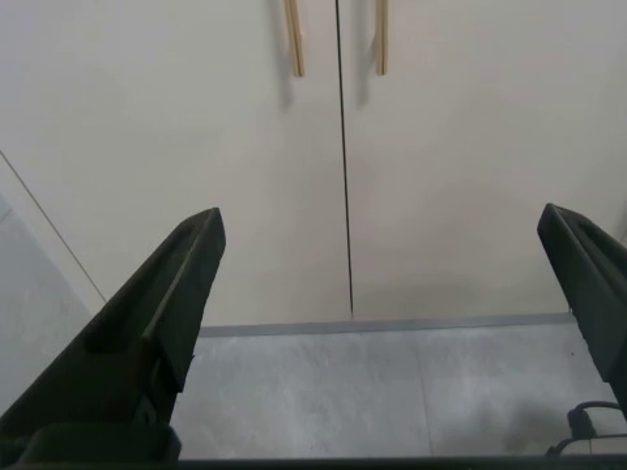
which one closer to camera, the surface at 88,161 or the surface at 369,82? The surface at 369,82
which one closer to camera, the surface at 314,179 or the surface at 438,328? The surface at 314,179
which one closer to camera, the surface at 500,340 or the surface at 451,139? The surface at 451,139
